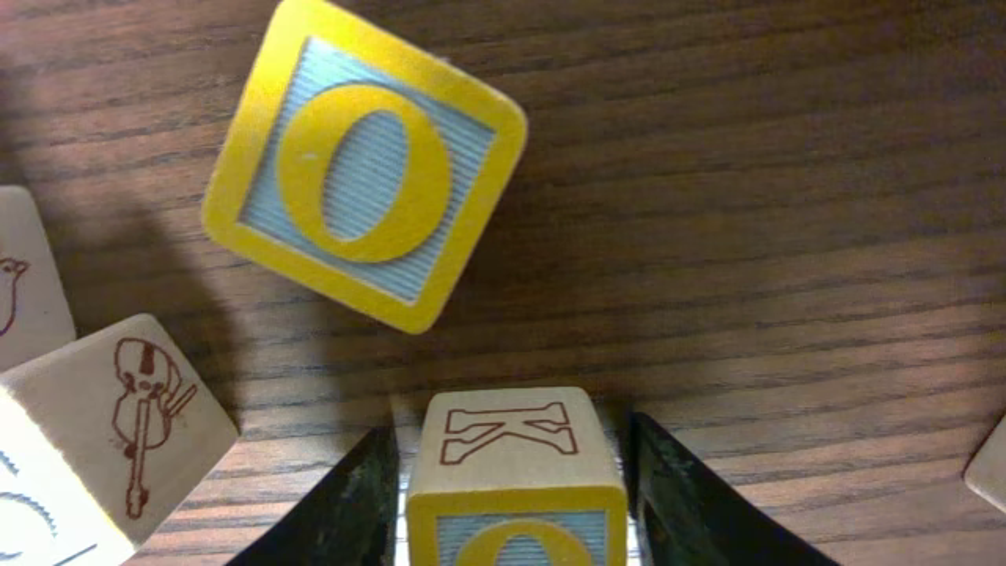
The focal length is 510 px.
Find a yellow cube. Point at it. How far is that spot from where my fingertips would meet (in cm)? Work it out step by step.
Where the fingertips would meet: at (496, 467), depth ≈ 9.5 cm
Yellow cube: at (374, 142), depth ≈ 5.7 cm
Forward = object depth - fingertip depth = 5.7 - 9.5 = -3.8 cm
Right of the fingertips ≈ -1.3 cm
Down from the fingertips ≈ -5.0 cm
Total distance = √(forward² + right² + down²) = √((-3.8)² + (-1.3)² + (-5.0)²) = 6.4 cm
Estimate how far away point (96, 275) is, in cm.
9.0
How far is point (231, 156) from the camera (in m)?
0.057
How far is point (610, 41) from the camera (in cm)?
8.3
